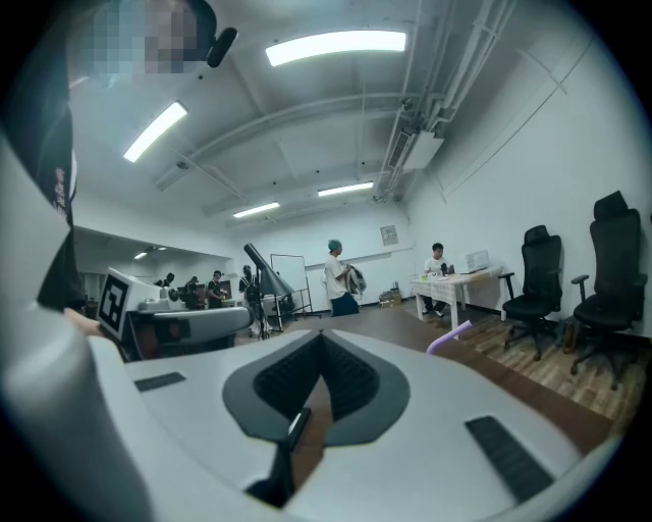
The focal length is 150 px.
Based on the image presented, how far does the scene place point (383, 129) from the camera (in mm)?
2211

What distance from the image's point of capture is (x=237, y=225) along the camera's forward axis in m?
4.44

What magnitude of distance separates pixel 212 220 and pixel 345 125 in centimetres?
419.5

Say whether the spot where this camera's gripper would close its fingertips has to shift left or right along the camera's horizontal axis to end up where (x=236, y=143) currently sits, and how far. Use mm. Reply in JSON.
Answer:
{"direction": "left", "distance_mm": 1446}

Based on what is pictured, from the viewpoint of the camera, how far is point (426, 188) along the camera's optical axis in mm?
2869

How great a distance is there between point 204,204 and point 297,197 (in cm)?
258.0

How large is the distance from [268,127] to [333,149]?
1269mm

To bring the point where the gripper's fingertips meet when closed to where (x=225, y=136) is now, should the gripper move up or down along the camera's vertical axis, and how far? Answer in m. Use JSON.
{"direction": "up", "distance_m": 1.909}

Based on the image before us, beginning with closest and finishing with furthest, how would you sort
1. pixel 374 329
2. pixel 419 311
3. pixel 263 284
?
1. pixel 263 284
2. pixel 374 329
3. pixel 419 311

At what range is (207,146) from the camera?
179.3cm

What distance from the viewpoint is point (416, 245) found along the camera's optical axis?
381.8 centimetres

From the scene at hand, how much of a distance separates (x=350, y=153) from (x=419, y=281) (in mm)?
2723

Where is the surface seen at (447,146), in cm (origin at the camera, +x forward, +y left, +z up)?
(185.8, -206.3, 187.5)

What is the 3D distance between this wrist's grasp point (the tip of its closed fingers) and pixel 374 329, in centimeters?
78.4

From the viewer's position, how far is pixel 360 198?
399.0cm

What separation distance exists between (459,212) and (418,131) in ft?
4.87

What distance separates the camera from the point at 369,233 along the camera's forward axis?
4.20 metres

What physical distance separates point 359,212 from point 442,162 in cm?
249.1

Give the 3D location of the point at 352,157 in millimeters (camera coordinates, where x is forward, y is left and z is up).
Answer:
(2886, -569, 2089)

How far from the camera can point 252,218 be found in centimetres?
435.3

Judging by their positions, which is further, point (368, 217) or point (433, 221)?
point (368, 217)

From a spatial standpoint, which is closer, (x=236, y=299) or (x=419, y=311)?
(x=419, y=311)

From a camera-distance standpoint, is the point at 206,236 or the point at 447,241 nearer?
the point at 447,241

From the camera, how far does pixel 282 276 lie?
3223mm

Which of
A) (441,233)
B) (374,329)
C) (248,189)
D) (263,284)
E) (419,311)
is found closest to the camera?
(263,284)

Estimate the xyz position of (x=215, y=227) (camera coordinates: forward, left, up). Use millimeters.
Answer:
(3950, 3263, 859)

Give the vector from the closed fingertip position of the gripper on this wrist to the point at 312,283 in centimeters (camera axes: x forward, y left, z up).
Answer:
(424.9, 38.4, -72.1)
